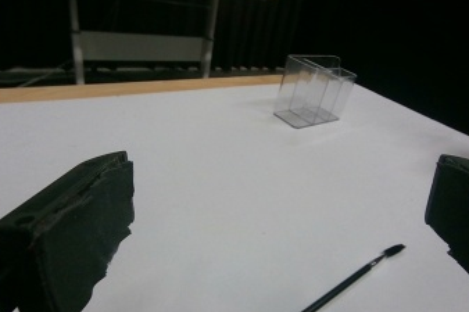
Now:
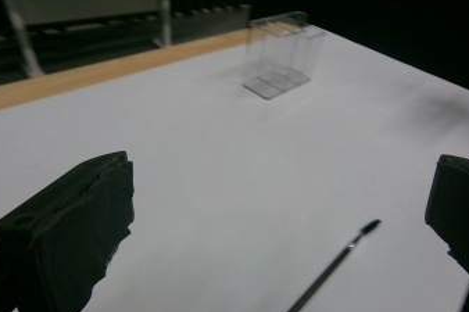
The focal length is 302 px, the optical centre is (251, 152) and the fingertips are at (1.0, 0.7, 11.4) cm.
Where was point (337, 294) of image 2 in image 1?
[354, 307]
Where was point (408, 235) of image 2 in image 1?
[434, 263]
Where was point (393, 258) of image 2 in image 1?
[417, 283]
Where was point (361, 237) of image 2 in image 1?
[383, 259]
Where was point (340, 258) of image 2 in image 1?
[360, 274]
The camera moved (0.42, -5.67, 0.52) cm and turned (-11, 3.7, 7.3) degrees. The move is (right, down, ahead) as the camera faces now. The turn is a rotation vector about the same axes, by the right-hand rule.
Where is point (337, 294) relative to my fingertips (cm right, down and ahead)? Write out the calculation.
Match in image 1: (354, 307)
Lens distortion: small
With the camera's turn undone = (354, 307) rotated by (11, -3.7, -7.3) degrees = (340, 226)
Disparity in y = 226 - 294 = -68 px
Pixels from centre = 226 - 152 = 74 px
Depth = (focal length * move down - pixels from centre * move ahead) / disparity = (302 * (-5.67) - 74 * 0.52) / (-68) = (-1712.34 - 38.48) / (-68) = -1750.82 / (-68) = 25.7 cm
Right of the camera = (x - centre x) * depth / focal length = (337 - 251) * 25.7 / 302 = 7.3 cm
Down from the camera = (y - centre y) * depth / focal length = (294 - 152) * 25.7 / 302 = 12.1 cm
From the fingertips = (right, down, depth) - fingertips = (7.3, 12.1, 25.7) - (1.0, 0.7, 11.4) = (6.3, 11.4, 14.3) cm
Is that point where the fingertips would close? no
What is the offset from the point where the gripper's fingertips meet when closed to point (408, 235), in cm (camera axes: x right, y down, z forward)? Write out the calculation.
Match in image 1: (434, 263)
Lens distortion: small
With the camera's turn undone = (434, 263) rotated by (11, -3.7, -7.3) degrees = (409, 178)
Disparity in y = 178 - 235 = -57 px
Pixels from centre = 178 - 152 = 26 px
Depth = (focal length * move down - pixels from centre * move ahead) / disparity = (302 * (-5.67) - 26 * 0.52) / (-57) = (-1712.34 - 13.52) / (-57) = -1725.86 / (-57) = 30.3 cm
Right of the camera ~ 16.0 cm
Down from the camera ~ 8.3 cm
From the fingertips = (right, down, depth) - fingertips = (16.0, 8.3, 30.3) - (1.0, 0.7, 11.4) = (15.0, 7.6, 18.9) cm
Is that point where the fingertips would close? no
